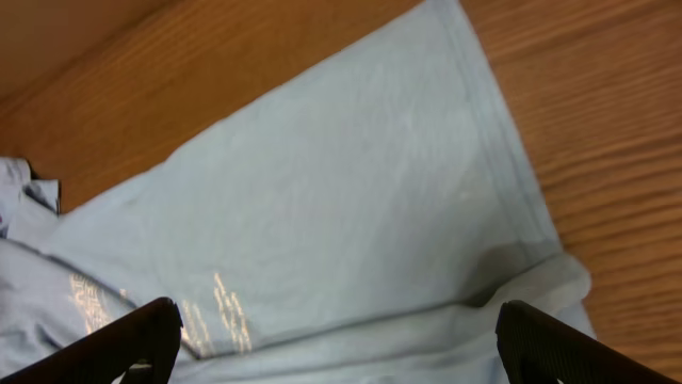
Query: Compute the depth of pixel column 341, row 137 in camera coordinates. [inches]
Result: 11.1
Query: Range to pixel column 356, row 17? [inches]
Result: 11.0
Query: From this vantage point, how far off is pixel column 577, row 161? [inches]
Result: 9.0
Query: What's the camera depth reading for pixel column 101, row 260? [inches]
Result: 14.4
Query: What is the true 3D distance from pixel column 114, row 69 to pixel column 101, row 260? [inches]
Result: 8.0
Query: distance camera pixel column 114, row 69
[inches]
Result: 14.3
